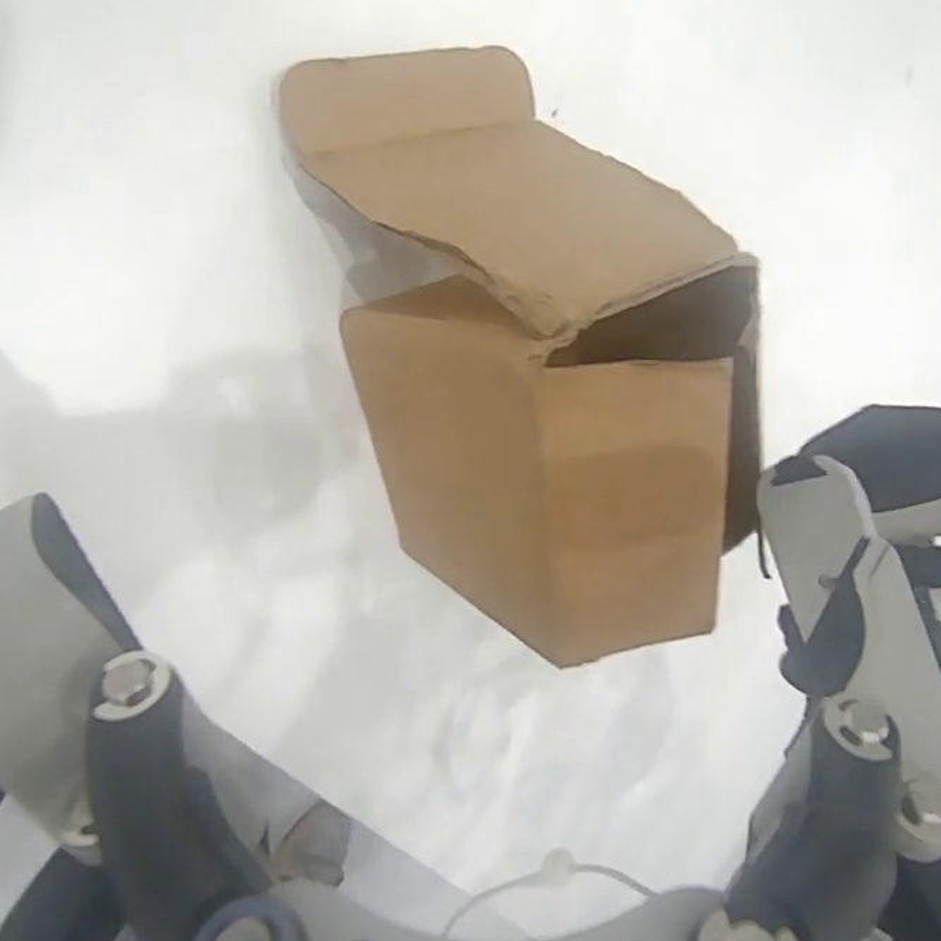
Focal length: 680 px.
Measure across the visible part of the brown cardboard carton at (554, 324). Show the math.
Actual span ≈ 16.8 cm
Edge pixels: (478, 50), (643, 644)
Span in the image = √((643 − 478)² + (644 − 50)²) = 616 px
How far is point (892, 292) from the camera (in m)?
0.381
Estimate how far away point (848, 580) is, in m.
0.143
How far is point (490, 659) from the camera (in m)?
0.273
